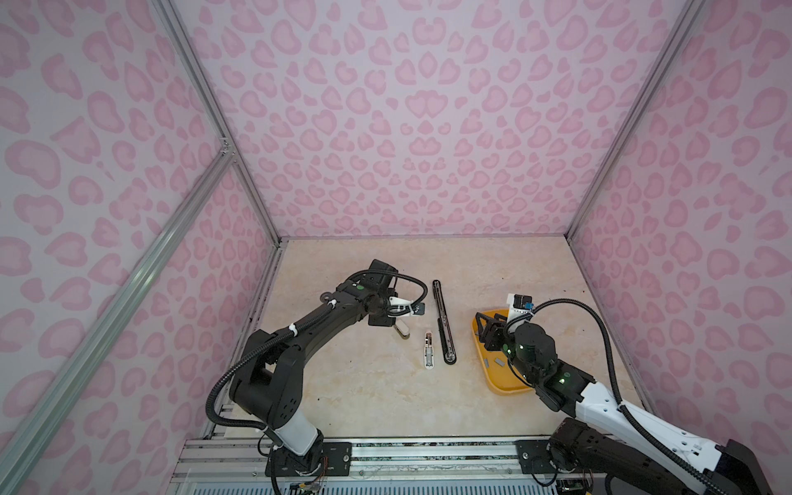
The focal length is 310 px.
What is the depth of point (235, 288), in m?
1.005
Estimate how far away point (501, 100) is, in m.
0.886
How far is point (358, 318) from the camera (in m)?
0.631
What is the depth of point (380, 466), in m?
0.740
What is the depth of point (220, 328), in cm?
93.3
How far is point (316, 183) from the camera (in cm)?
108.2
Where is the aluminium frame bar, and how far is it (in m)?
(223, 155), 0.911 m
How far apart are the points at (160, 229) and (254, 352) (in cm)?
46.1
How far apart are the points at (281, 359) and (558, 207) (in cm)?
110.6
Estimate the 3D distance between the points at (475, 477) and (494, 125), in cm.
95.4
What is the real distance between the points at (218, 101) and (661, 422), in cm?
122.4
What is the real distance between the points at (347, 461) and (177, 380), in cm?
46.1
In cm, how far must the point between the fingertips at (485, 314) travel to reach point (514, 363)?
16.5
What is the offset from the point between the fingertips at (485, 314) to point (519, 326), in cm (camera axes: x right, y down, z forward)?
2.2, -0.7, -17.9
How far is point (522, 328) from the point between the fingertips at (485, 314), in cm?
18.7
